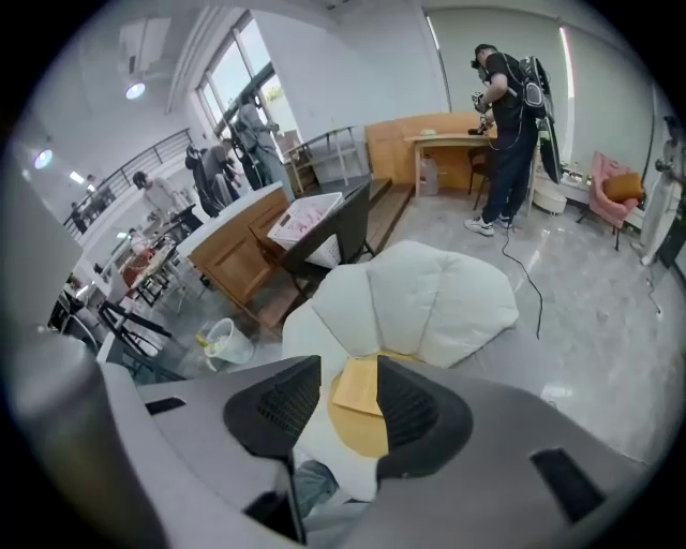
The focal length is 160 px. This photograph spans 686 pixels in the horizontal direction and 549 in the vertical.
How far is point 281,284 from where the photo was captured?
51.80 inches

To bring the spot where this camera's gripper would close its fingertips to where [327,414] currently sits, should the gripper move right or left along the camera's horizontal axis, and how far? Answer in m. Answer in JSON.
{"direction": "left", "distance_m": 0.052}

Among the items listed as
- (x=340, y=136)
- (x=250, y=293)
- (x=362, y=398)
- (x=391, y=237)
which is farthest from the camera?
(x=340, y=136)

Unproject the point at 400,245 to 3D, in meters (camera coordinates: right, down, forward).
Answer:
(0.185, -0.109, 0.512)

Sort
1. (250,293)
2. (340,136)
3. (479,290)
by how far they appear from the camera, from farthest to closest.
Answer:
(340,136), (250,293), (479,290)

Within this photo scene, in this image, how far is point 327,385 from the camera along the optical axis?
1.796 ft

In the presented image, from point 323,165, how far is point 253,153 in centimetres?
160.7

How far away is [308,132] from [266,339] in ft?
11.582

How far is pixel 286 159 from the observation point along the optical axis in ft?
8.417

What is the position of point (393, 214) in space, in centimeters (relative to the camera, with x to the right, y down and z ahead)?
(55.6, -70.3, 169.8)

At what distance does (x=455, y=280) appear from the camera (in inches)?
16.17

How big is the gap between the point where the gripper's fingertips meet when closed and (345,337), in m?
0.535

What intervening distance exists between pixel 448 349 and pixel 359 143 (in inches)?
118.81

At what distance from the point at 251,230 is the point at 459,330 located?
102.0 cm

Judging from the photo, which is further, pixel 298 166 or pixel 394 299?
pixel 298 166

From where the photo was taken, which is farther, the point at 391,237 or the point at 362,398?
the point at 391,237

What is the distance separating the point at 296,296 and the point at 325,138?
2735 mm

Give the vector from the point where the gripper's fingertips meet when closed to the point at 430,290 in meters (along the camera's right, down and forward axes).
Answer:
(0.267, -0.017, 0.348)

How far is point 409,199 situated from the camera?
6.788ft

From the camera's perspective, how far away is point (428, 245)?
136.9 centimetres

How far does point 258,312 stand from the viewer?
1.134 meters

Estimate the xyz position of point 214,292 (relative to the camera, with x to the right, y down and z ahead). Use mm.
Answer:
(-1285, 140, 1368)

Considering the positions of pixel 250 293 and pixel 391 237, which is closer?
pixel 250 293

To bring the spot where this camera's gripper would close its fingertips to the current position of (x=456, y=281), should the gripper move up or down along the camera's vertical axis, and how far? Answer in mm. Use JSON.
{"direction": "up", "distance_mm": 44}

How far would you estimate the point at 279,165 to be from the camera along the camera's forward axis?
1654 millimetres

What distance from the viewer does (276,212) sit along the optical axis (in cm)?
90.5

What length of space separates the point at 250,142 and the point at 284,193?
1.212 m
